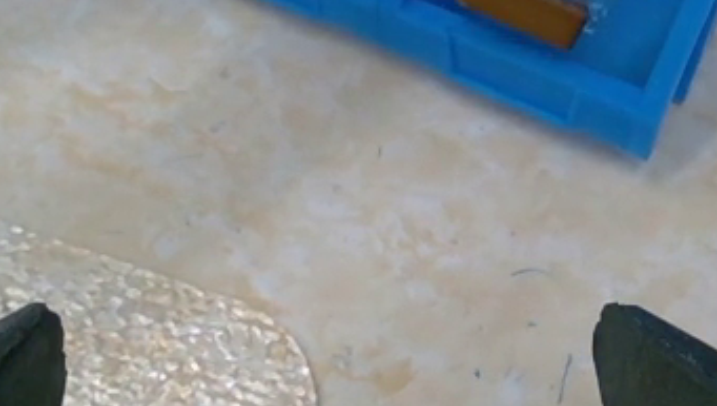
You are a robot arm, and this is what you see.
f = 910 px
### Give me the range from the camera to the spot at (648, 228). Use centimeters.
44.7 cm

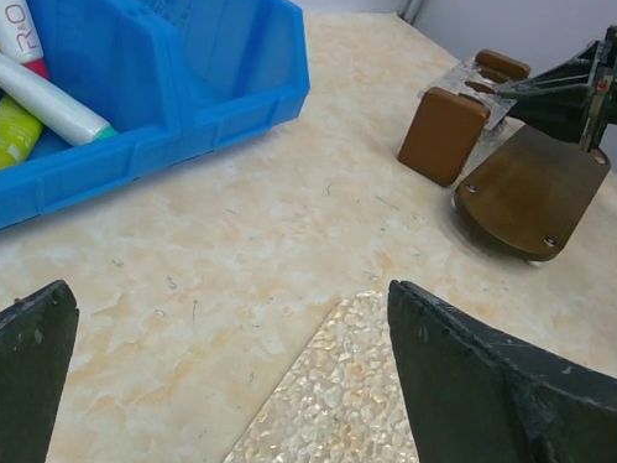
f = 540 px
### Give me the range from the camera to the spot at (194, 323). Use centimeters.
32.7 cm

